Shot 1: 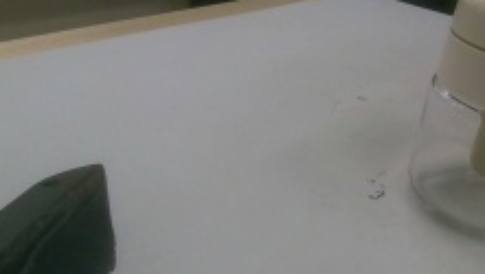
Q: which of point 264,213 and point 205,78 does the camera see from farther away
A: It would be point 205,78.
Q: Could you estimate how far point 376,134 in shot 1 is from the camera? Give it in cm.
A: Approximately 32.8 centimetres.
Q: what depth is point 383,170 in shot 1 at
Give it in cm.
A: The camera is 29.0 centimetres from point 383,170 in shot 1.
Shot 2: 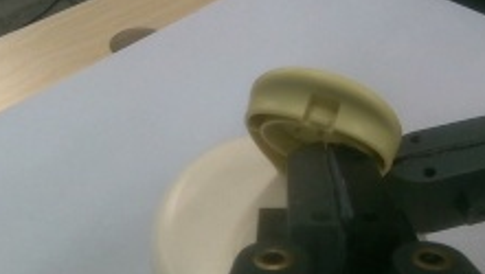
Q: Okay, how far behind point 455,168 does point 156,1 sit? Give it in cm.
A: 36.0 centimetres behind.
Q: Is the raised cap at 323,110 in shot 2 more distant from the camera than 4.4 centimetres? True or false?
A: true
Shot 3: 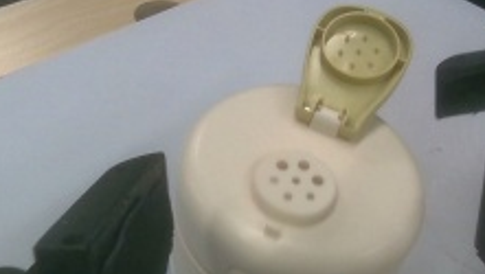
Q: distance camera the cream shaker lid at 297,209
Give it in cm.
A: Estimated at 12.6 centimetres.
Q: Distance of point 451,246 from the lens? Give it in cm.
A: Close to 26.8 centimetres.
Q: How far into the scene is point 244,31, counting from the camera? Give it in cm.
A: Depth: 39.0 centimetres.
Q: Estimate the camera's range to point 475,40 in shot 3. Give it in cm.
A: Somewhere near 42.7 centimetres.
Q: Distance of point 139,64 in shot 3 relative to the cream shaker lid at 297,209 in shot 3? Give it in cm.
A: Just about 24.6 centimetres.
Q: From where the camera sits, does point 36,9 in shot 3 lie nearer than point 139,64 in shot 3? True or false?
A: false
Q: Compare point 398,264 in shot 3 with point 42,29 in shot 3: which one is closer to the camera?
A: Point 398,264 in shot 3, by the look of it.
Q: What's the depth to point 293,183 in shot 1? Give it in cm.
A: About 27.3 centimetres.
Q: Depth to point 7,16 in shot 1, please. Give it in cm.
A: Somewhere near 147.1 centimetres.
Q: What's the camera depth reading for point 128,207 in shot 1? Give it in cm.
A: 24.8 centimetres, roughly.
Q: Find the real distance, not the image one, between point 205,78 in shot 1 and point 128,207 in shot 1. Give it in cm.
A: Estimated: 16.9 centimetres.
